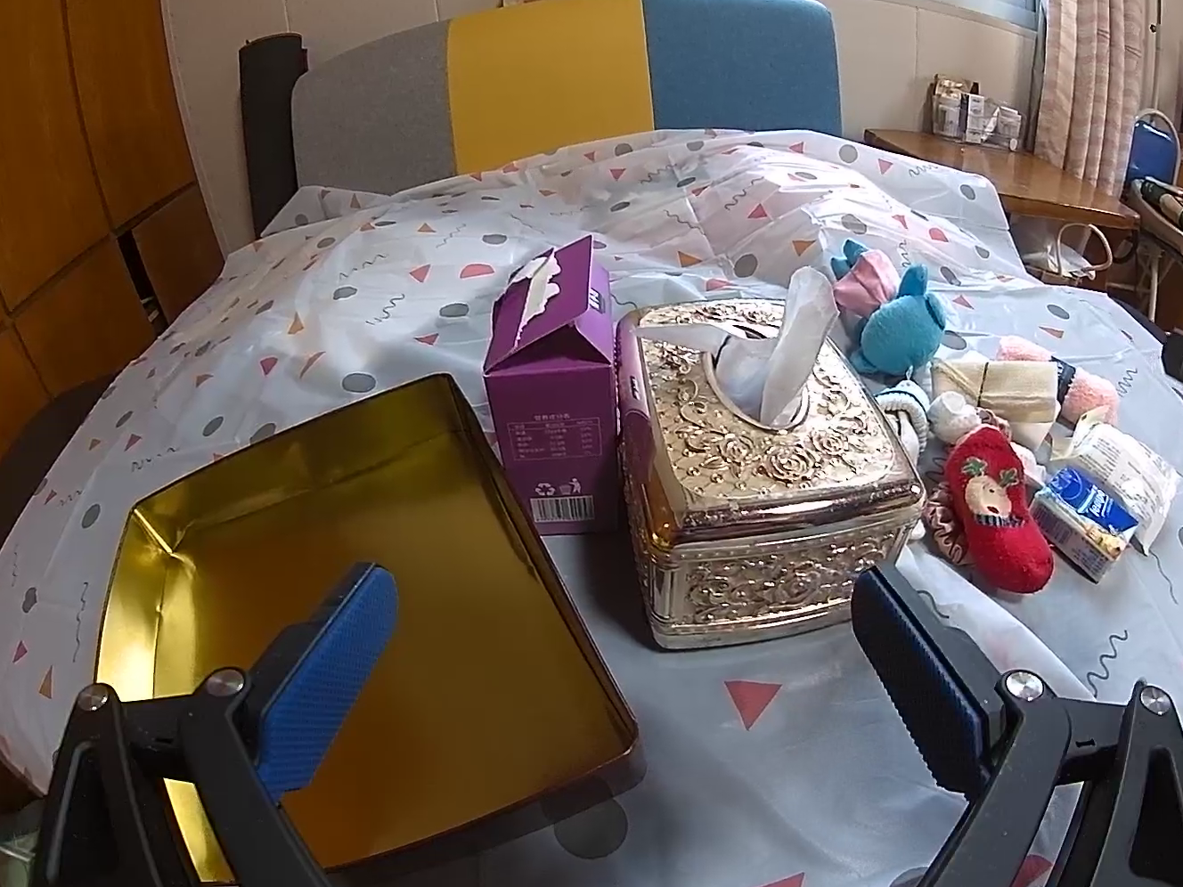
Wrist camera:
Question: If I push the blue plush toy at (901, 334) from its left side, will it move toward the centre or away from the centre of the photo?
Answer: Away from the centre

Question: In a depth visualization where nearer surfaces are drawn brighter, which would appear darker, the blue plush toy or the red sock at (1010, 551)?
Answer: The blue plush toy

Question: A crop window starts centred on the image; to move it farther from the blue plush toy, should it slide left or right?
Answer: Left

